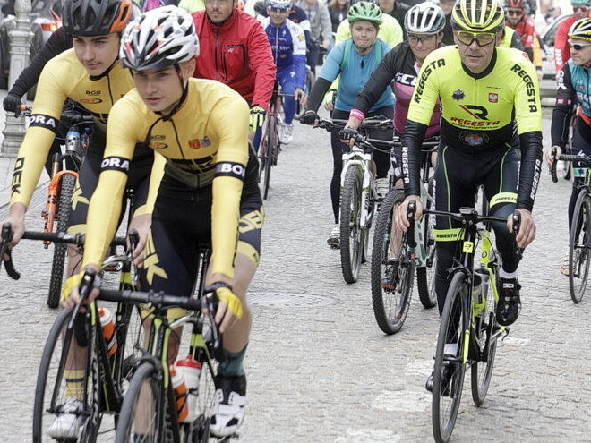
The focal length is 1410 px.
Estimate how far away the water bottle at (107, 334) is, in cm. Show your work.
Opposite edges: (102, 306), (111, 355)
True size ≈ 17.6 cm
Apparent size = sqrt((111 - 102)^2 + (355 - 306)^2) = 50 px
Distance from the camera = focal length * true size / apparent size = 1410 * 17.6 / 50 = 496.3 cm
